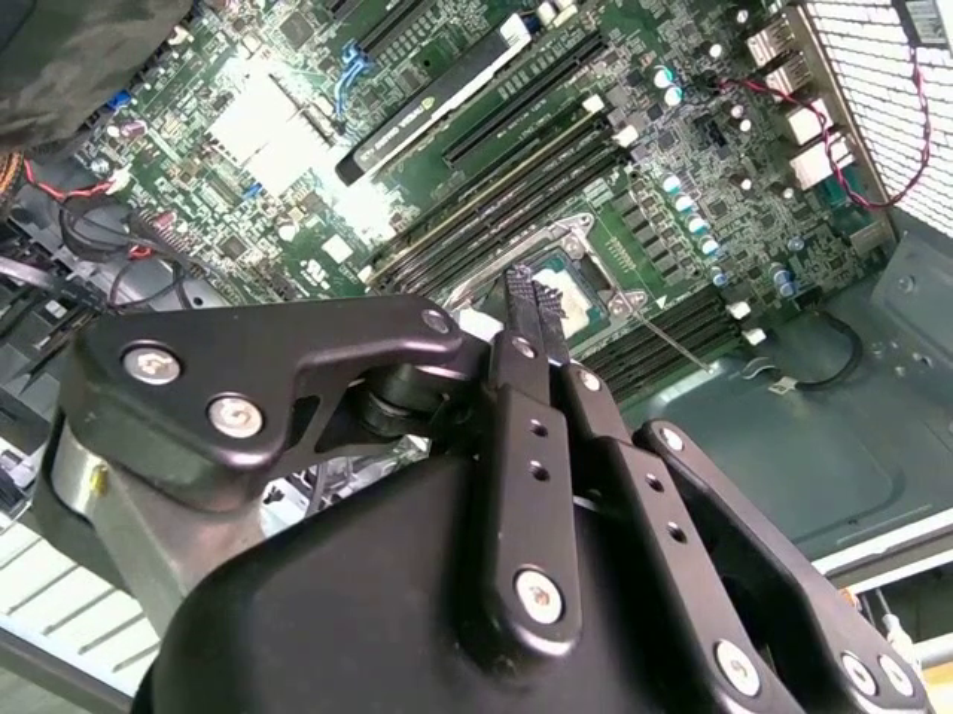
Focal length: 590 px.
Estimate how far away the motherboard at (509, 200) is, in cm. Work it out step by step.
True size ≈ 37.1 cm
Opposite edges: (125, 200), (848, 200)
Size in pixels = 848 - 125 = 723 px
Distance = focal length · true size / size in pixels = 590 · 37.1 / 723 = 30.3 cm
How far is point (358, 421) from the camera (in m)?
0.108
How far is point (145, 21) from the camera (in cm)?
22.0
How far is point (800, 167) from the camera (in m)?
0.259
